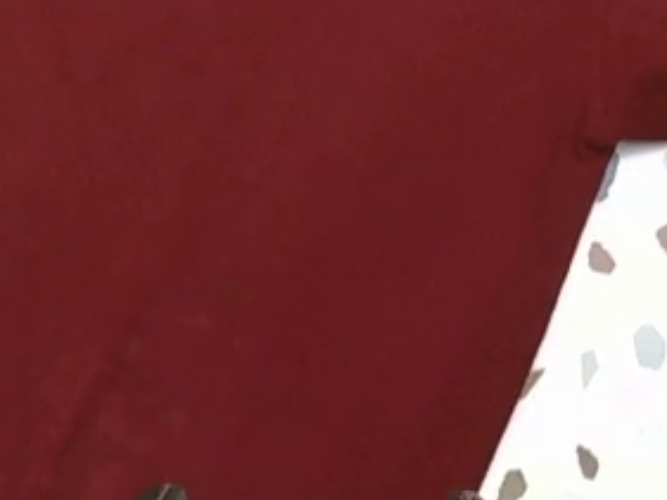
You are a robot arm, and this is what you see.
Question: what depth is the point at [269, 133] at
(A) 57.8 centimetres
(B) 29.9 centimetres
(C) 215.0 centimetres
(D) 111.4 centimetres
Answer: B

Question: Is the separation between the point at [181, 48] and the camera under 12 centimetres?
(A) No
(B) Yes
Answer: A

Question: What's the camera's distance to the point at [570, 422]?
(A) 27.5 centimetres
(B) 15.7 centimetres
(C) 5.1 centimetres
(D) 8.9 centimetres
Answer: A

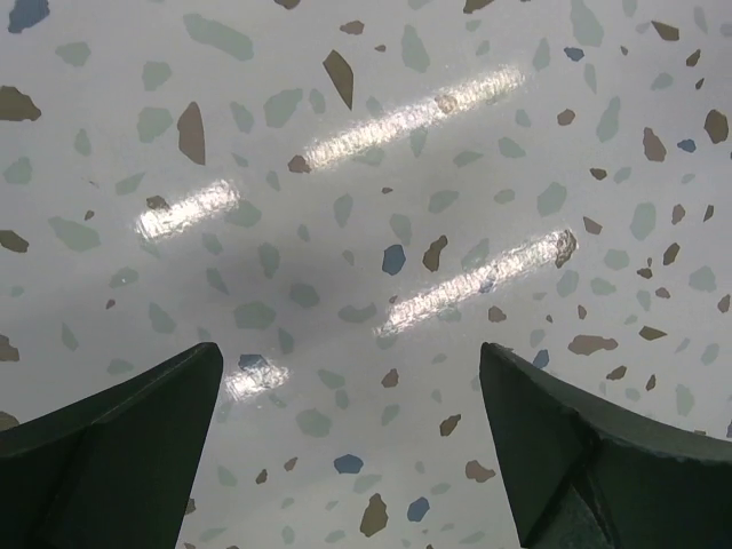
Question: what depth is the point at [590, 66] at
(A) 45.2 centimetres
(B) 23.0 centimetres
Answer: B

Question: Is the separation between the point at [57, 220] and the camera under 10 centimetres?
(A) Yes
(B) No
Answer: B

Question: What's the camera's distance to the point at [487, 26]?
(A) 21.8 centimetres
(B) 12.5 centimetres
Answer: A

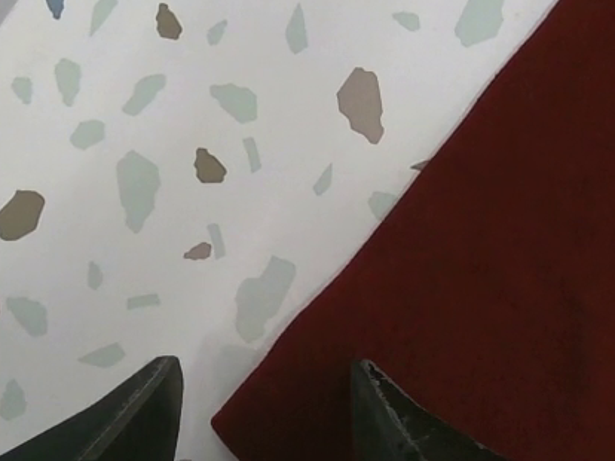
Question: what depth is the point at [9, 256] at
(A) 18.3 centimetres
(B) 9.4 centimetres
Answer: A

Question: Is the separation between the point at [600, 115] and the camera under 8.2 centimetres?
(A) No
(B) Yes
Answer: A

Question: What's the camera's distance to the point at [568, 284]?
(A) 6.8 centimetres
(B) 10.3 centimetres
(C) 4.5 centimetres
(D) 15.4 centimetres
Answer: D

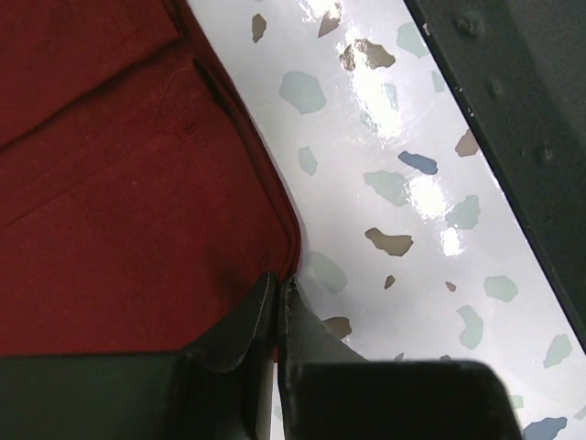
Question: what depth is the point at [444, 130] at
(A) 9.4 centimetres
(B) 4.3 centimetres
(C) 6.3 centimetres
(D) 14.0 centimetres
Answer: D

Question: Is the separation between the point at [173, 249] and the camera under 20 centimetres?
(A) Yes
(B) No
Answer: A

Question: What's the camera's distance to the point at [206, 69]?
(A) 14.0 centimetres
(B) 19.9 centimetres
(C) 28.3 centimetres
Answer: A

